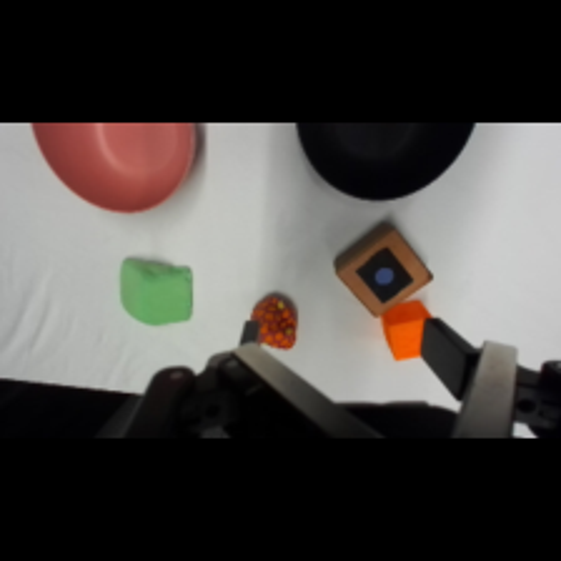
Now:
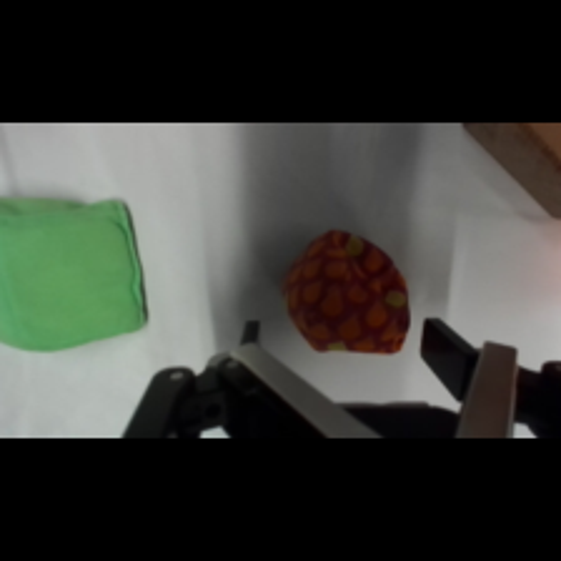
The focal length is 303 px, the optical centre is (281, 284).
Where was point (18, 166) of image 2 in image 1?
[149, 247]
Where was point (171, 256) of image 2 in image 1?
[206, 292]
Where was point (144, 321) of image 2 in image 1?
[189, 316]
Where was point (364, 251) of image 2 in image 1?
[282, 308]
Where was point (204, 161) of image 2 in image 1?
[225, 258]
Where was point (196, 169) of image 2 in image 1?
[222, 260]
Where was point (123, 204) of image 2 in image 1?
[189, 268]
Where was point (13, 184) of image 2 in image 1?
[145, 253]
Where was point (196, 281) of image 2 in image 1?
[214, 303]
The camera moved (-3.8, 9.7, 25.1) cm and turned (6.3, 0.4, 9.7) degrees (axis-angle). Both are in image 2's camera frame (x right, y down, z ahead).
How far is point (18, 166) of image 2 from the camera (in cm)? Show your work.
Same point in image 1: (149, 247)
Lens distortion: small
With the camera's turn undone = (149, 247) rotated by (-6.3, -0.4, -9.7) degrees = (145, 303)
Disparity in y = 303 - 166 = 137 px
Pixels from centre = 303 - 284 = 19 px
Depth = (focal length · move down - pixels from centre · move ahead) / disparity = (303 · 9.7 - 19 · 25.1) / 137 = (2939.1 - 476.9) / 137 = 2462.2 / 137 = 18.0 cm
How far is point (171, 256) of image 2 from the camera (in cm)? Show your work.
Same point in image 1: (206, 292)
Lens distortion: small
With the camera's turn undone = (206, 292) rotated by (-6.3, -0.4, -9.7) degrees = (208, 338)
Disparity in y = 338 - 256 = 82 px
Pixels from centre = 338 - 284 = 54 px
Depth = (focal length · move down - pixels from centre · move ahead) / disparity = (303 · 9.7 - 54 · 25.1) / 82 = (2939.1 - 1355.4) / 82 = 1583.7 / 82 = 19.3 cm
